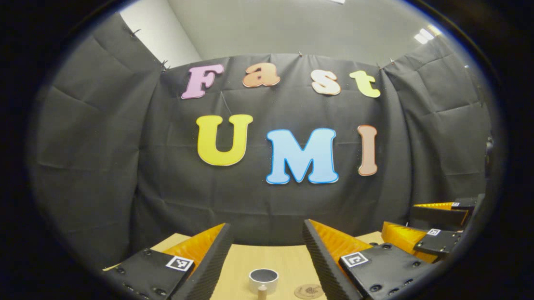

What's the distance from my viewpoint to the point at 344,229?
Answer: 0.657 metres
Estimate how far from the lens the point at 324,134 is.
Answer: 0.709 metres
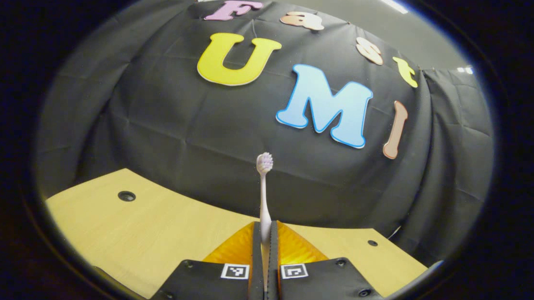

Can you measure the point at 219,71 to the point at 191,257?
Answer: 0.655 metres
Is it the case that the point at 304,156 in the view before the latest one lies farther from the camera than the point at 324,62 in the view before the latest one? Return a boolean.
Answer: false
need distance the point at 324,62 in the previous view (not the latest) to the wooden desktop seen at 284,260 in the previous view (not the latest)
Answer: 1.267 metres
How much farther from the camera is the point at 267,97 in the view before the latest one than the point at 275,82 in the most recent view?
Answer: 0.235 metres
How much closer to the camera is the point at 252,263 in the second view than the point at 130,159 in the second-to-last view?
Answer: 0.584 metres
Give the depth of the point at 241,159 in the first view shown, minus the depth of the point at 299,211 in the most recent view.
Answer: 0.123 metres
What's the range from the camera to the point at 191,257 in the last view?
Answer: 0.218 metres
